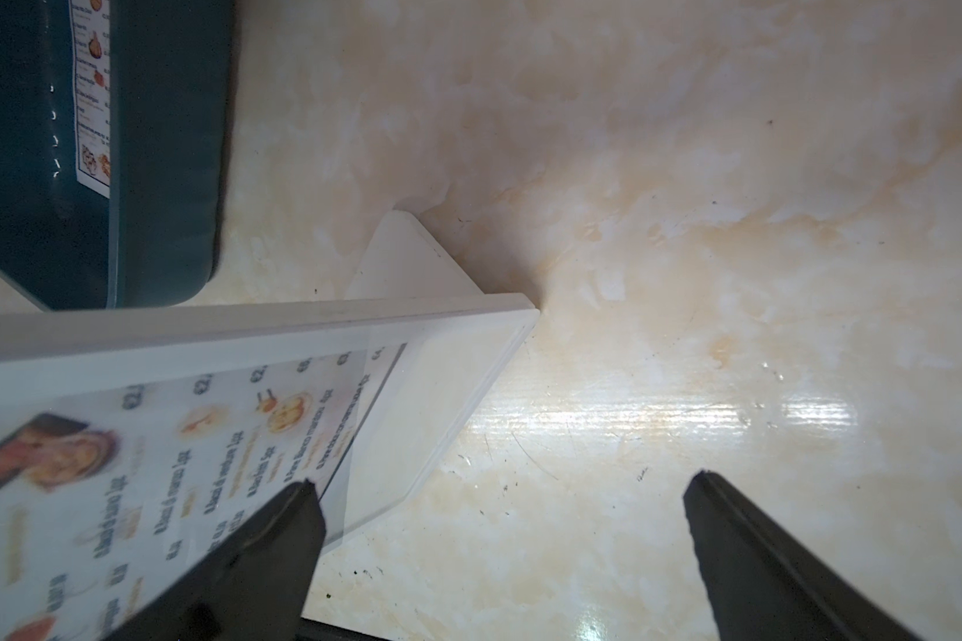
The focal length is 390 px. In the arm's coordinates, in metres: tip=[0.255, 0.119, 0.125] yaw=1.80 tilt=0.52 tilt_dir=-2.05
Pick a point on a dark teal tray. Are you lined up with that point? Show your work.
Dark teal tray: pixel (85, 252)
Where the gripper would land: (600, 354)
Offset right in the image ≈ -0.440 m
Offset up in the image ≈ 0.037 m
Image right, in the arm's axes = (cos(yaw), sin(yaw)) = (cos(1.80), sin(1.80)) = (-0.227, 0.974)
Image up, in the arm's axes = (-sin(yaw), cos(yaw)) = (-0.974, -0.227)
Move = offset right × image right + offset up × image up = -0.440 × (-0.227, 0.974) + 0.037 × (-0.974, -0.227) = (0.064, -0.437) m
Target = tip + move = (0.255, 0.119) + (0.064, -0.437) = (0.319, -0.318) m
Length of the move = √(0.064² + (-0.437)²) = 0.442 m
Lined up (within 0.02 m)? 0.442 ≥ 0.02, so no
